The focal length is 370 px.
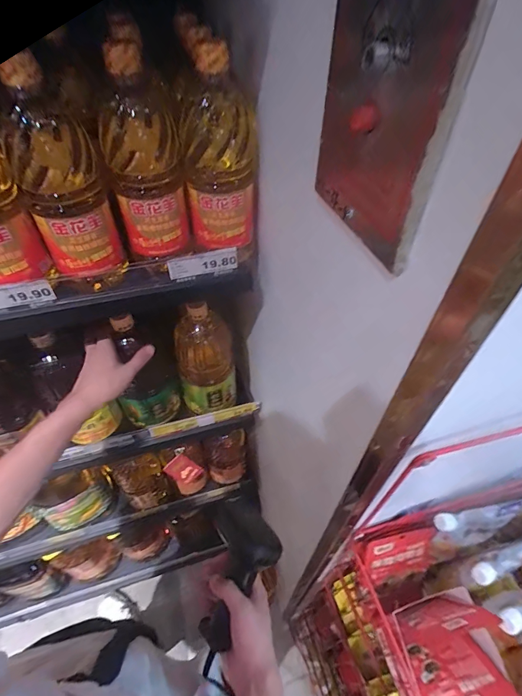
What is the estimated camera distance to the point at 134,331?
1.933 feet

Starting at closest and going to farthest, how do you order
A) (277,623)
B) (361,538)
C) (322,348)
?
(361,538) → (322,348) → (277,623)

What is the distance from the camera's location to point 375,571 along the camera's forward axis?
0.490m

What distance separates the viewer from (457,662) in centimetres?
43.1

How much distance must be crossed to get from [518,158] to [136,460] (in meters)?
0.892

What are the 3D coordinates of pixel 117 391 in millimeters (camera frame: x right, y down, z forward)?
(-206, 62, 526)

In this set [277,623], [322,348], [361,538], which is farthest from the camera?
[277,623]

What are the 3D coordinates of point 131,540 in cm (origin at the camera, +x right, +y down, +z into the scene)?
(-37.6, 56.1, 107.2)

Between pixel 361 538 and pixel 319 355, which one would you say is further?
pixel 319 355

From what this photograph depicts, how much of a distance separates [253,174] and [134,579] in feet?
4.264

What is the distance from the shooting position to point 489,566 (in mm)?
431

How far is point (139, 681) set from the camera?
400 millimetres

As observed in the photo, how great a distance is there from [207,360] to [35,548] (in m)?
0.731

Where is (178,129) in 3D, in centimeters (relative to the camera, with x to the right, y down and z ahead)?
(-8.8, -23.2, 39.1)

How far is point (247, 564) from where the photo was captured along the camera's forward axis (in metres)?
0.463

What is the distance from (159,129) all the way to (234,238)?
0.148 m

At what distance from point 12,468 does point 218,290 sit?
0.335 meters

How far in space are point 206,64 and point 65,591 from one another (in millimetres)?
1396

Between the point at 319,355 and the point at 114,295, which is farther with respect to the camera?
the point at 319,355

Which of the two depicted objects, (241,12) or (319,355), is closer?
(241,12)

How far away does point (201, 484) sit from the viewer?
38.99 inches

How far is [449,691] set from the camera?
0.406m

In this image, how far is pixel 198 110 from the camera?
14.76 inches
